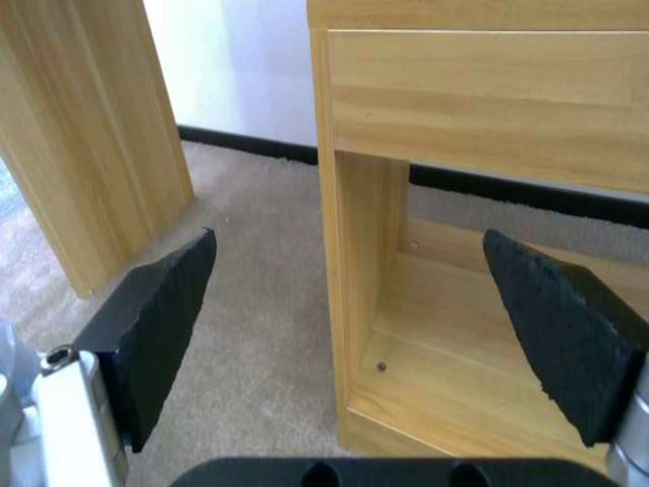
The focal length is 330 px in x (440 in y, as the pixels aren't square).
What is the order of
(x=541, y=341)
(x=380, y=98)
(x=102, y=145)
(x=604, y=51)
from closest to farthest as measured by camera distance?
1. (x=541, y=341)
2. (x=604, y=51)
3. (x=380, y=98)
4. (x=102, y=145)

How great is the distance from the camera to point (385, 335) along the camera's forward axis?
56.5 cm

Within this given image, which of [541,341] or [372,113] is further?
[372,113]

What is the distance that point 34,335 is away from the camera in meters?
0.759

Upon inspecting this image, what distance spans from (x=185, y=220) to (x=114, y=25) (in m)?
0.418

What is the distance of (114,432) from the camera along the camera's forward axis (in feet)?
0.236

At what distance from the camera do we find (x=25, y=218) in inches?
43.13

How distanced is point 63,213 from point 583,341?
37.13 inches

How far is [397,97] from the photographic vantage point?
0.245 m

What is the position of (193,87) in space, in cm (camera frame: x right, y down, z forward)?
(-49.8, -44.3, 123.2)

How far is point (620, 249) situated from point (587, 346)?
0.954 meters

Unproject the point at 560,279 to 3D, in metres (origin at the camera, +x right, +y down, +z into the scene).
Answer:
(0.065, 0.007, 0.089)

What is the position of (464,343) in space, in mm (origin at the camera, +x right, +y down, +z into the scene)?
(230, 124, 538)

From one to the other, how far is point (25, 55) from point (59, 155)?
154mm

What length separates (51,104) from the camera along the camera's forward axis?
69.0 centimetres

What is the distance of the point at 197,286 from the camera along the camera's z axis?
107 millimetres

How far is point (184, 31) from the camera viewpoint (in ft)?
3.699

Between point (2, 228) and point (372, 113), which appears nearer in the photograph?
point (372, 113)

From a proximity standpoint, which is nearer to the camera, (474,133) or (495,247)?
(495,247)

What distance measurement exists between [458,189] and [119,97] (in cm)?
94.1

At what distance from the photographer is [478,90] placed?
0.220 m

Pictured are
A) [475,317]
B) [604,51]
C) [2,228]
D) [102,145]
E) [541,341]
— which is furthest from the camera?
[2,228]

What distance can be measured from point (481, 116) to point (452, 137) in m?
0.022
